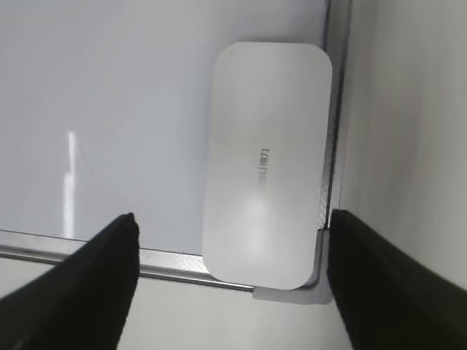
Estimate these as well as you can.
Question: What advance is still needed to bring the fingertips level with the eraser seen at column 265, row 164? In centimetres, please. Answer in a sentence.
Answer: The along-axis distance from the fingertips to the eraser seen at column 265, row 164 works out to 7.9 cm.

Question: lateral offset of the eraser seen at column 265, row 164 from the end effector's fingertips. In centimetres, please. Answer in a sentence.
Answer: The lateral move that lines the hand up with the eraser seen at column 265, row 164 is 2.0 cm right.

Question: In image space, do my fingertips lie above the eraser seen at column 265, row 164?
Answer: No.

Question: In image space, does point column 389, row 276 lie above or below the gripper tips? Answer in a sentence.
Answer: Point column 389, row 276 appears below the gripper tips in the picture.

